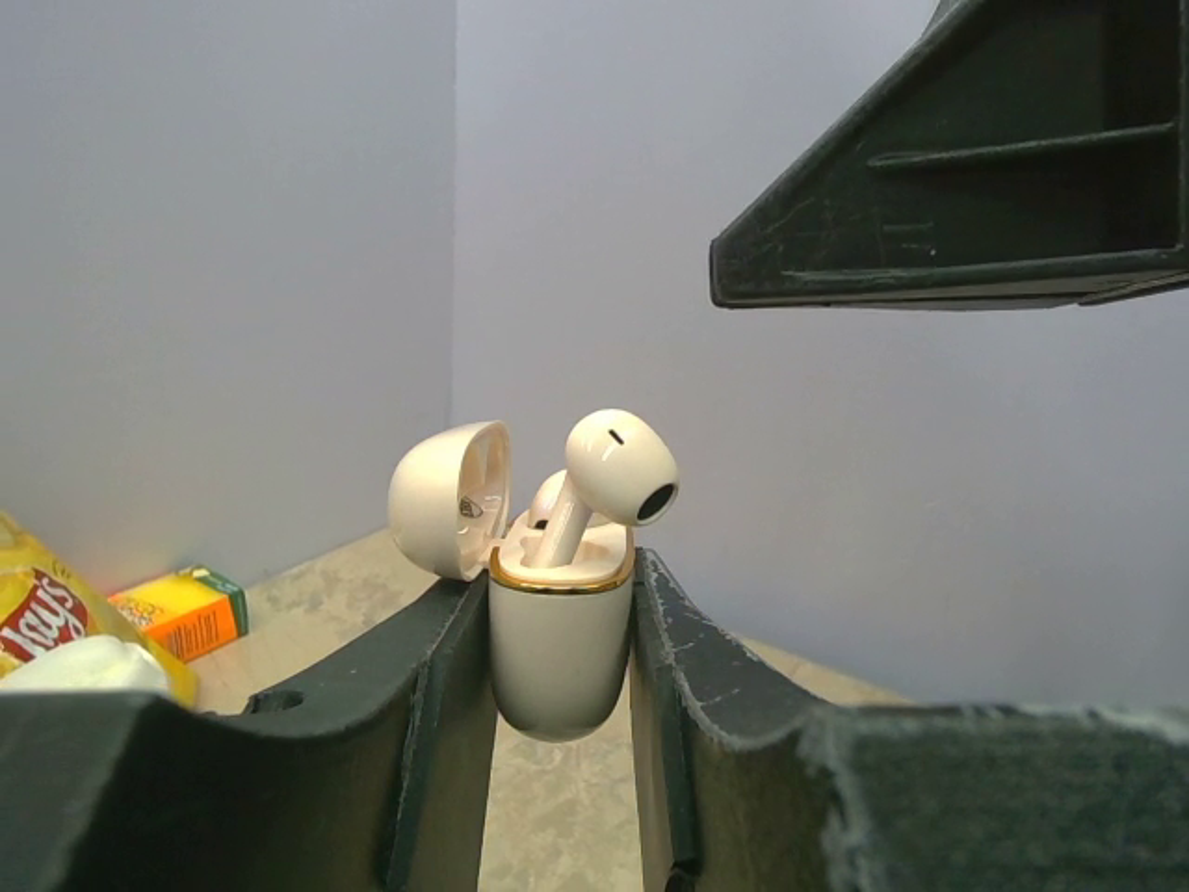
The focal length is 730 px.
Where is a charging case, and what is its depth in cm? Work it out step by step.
Position in the image: (560, 621)
Edge pixels: (448, 432), (616, 702)
Size in pixels = √((616 - 448)² + (702 - 432)²) = 318 px
True size ≈ 5.0 cm
Depth = focal length · true size / size in pixels = 730 · 5.0 / 318 = 11.5 cm
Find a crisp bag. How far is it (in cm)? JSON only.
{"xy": [51, 608], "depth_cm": 45.2}
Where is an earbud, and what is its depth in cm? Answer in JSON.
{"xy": [621, 469], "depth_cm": 10.4}
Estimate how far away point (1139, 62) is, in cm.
12.5
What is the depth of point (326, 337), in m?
0.740
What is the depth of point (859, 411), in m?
0.666
